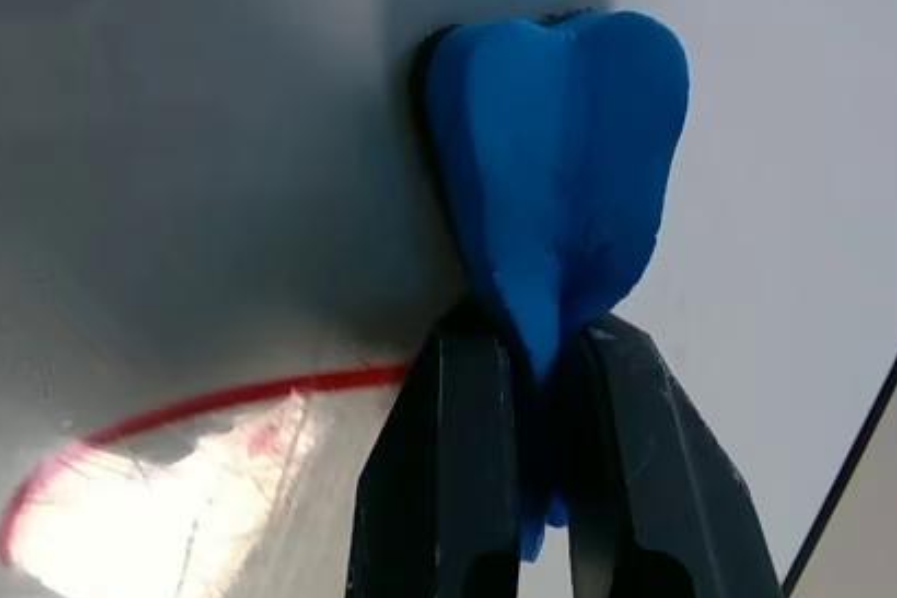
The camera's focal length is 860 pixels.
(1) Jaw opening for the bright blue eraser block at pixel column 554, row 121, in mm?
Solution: 30 millimeters
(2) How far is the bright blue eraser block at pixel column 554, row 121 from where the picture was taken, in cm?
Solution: 11.1 centimeters
